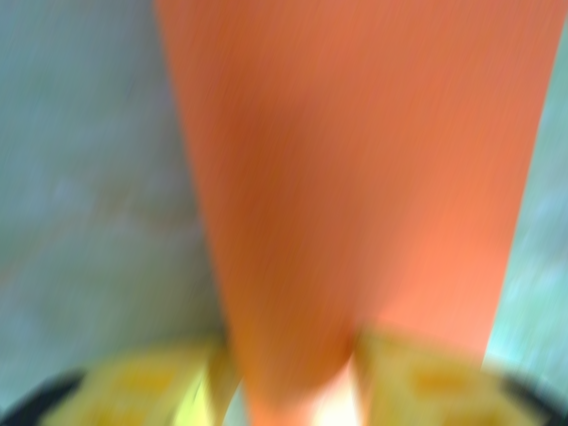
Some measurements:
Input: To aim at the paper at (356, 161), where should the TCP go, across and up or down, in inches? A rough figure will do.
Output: Right 1 inch / up 2 inches
